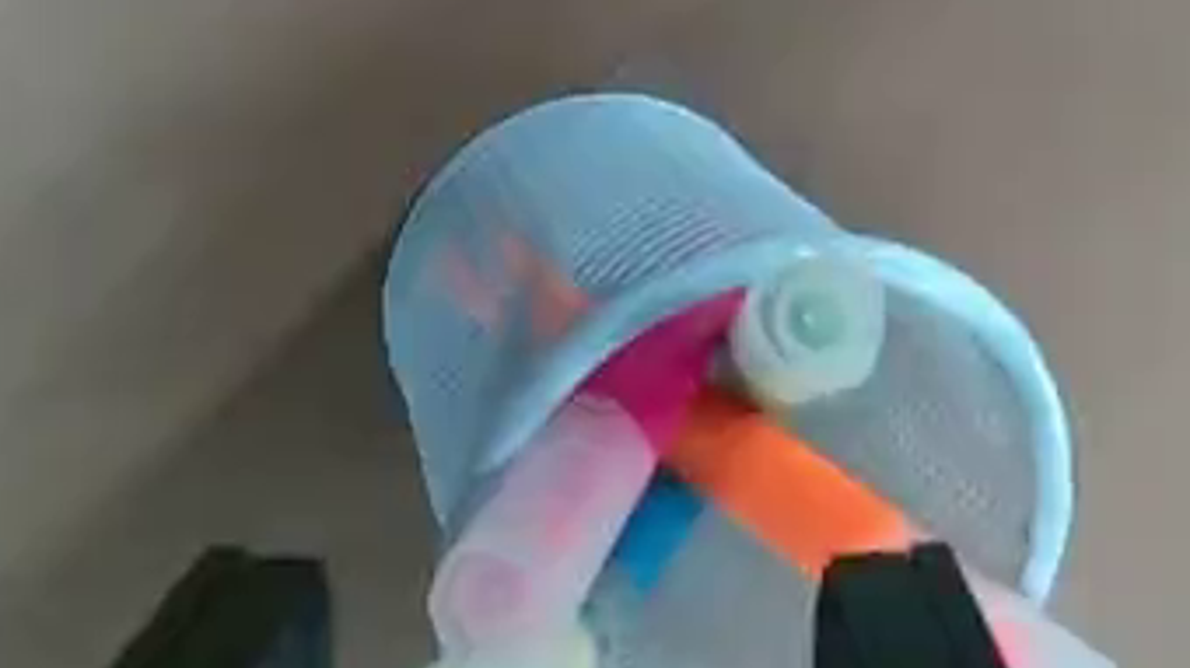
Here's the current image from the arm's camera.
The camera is 241 millimeters above the table.
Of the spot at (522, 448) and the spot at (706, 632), the spot at (706, 632) is lower.
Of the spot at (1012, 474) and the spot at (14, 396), the spot at (14, 396) is lower.
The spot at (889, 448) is 68 millimeters above the table.
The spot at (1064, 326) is 0 millimeters above the table.
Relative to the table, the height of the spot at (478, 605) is 115 millimeters.
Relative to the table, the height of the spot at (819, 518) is 81 millimeters.
